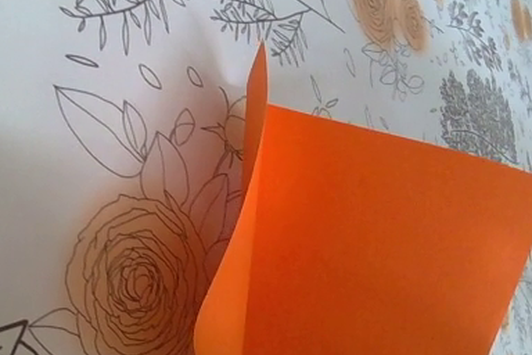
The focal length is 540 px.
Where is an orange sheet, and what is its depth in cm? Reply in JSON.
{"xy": [355, 305], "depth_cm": 11.4}
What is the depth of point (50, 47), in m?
0.107
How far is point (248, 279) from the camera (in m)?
0.122
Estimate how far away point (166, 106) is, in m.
0.129
